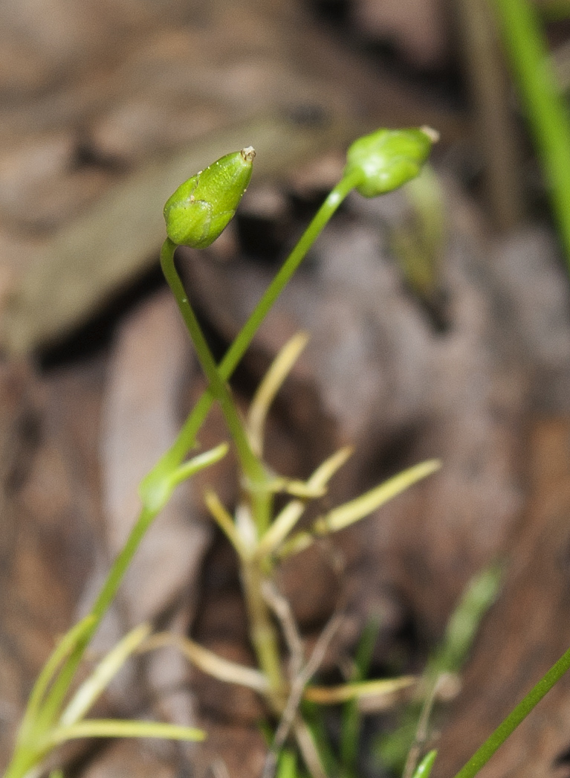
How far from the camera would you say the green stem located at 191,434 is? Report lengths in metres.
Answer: Around 0.030 m.
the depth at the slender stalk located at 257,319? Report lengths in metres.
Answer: Maybe 0.029 m.
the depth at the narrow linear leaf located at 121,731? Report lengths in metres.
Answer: Roughly 0.033 m from the viewpoint.
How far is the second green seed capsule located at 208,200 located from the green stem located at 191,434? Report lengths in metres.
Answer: ~0.007 m
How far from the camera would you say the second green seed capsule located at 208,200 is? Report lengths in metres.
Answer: Approximately 0.026 m.
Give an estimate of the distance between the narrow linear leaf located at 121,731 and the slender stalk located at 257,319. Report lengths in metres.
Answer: Just about 0.012 m.
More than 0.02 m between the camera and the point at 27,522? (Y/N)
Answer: Y
